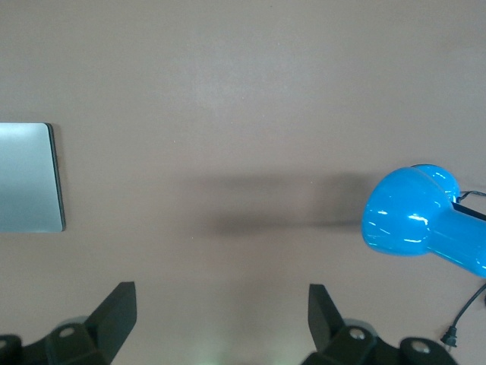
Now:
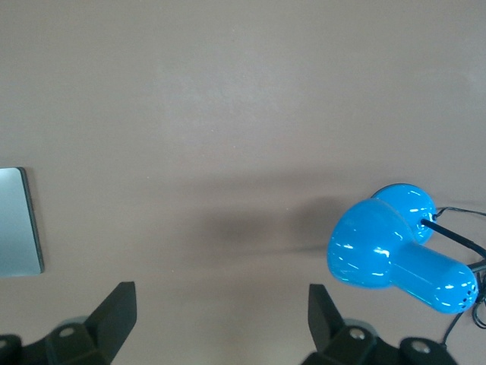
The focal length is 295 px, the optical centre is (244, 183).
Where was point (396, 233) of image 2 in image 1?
[434, 200]
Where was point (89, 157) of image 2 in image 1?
[116, 117]
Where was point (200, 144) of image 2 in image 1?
[229, 111]
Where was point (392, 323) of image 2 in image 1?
[405, 303]
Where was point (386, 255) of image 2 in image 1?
[425, 222]
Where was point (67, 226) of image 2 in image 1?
[91, 186]
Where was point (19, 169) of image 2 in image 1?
[47, 125]
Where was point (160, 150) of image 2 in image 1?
[189, 114]
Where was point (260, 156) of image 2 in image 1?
[289, 127]
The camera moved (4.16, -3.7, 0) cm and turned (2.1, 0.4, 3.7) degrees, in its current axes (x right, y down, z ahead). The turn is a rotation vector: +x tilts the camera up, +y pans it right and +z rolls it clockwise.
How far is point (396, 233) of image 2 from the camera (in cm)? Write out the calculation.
Match in image 1: (434, 200)
Lens distortion: small
With the camera's turn undone = (434, 200) rotated by (-2.1, -0.4, -3.7) degrees = (433, 199)
Disparity in x = 433 - 396 = 37 px
Pixels from centre = 433 - 244 = 189 px
Depth = (focal length × move right - pixels from centre × move ahead) / disparity = (295 × 4.16 - 189 × 0) / 37 = (1227.2 - 0) / 37 = 1227.2 / 37 = 33.2 cm
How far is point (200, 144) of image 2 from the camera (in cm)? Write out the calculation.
Match in image 1: (229, 111)
Lens distortion: small
With the camera's turn undone = (229, 111) rotated by (-2.1, -0.4, -3.7) degrees = (223, 123)
Disparity in x = 223 - 200 = 23 px
Pixels from centre = 223 - 244 = -21 px
Depth = (focal length × move right - pixels from centre × move ahead) / disparity = (295 × 4.16 - (-21) × 0) / 23 = (1227.2 - 0) / 23 = 1227.2 / 23 = 53.4 cm
